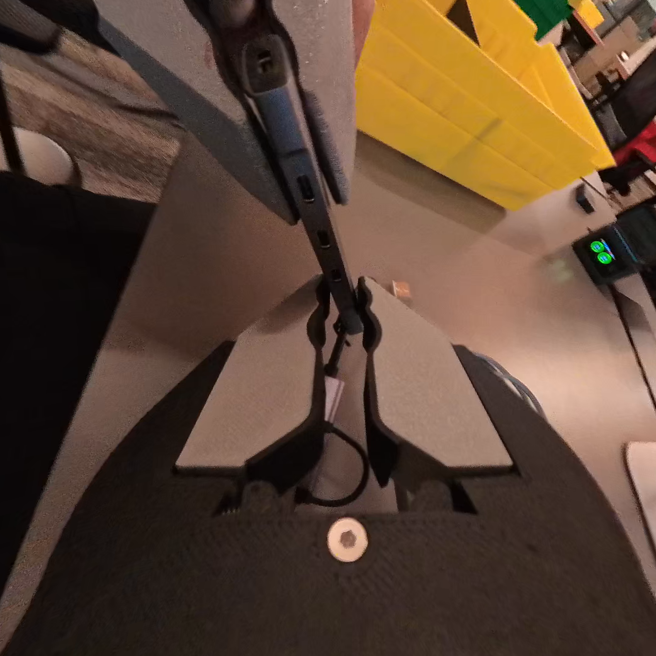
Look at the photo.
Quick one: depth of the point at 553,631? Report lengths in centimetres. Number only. 4.2
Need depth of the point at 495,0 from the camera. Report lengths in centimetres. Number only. 34.0
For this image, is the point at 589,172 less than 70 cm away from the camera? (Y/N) Y
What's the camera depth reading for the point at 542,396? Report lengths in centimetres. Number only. 29.2
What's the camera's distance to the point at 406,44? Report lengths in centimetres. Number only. 21.3
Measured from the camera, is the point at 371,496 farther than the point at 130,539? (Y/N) Y
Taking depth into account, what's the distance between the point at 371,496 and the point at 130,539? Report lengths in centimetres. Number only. 14.6
